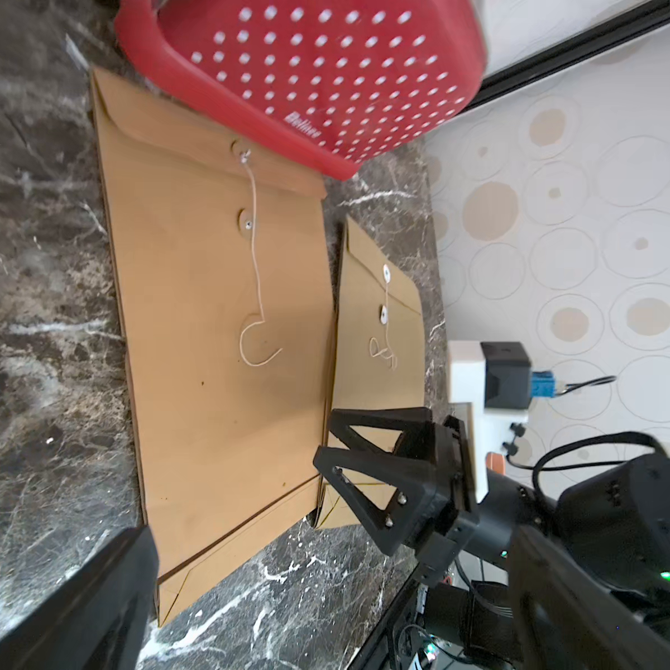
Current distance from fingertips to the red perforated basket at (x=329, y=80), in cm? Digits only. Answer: 29.3
